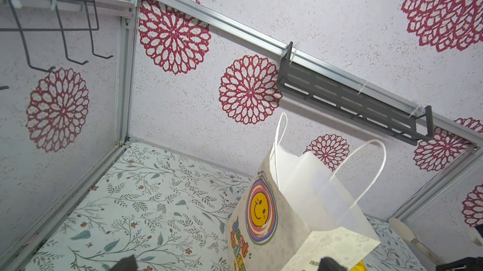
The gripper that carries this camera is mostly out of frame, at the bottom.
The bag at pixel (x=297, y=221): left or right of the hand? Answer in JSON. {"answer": "right"}
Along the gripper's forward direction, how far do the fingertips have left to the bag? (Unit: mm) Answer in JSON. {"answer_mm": 126}
